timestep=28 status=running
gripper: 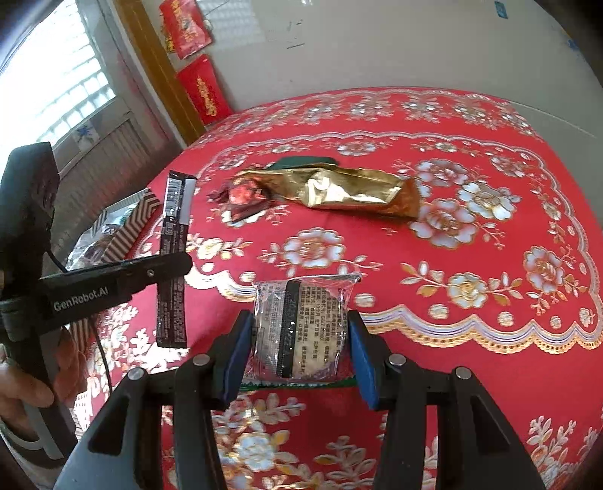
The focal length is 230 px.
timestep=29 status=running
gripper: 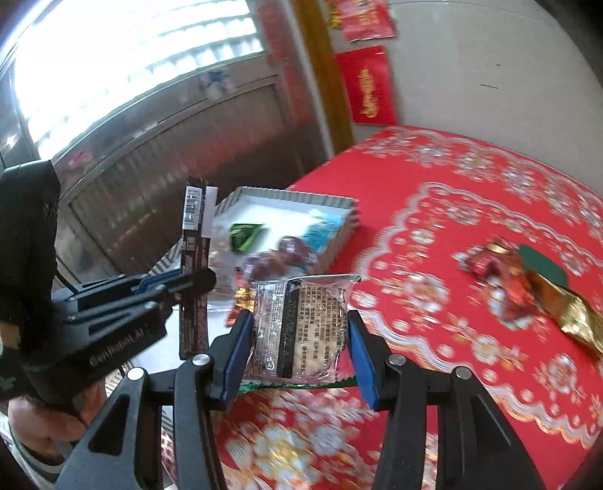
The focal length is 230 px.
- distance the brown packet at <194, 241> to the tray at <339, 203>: 7.7 inches
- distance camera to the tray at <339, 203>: 11.6 inches
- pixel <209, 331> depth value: 9.5 inches
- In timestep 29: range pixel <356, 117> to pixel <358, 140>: 3.6 inches
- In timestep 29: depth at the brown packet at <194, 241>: 6.4 inches
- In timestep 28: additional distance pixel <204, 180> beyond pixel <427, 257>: 7.7 inches
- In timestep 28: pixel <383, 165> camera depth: 9.3 inches
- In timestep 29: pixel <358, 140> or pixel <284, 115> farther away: pixel <358, 140>
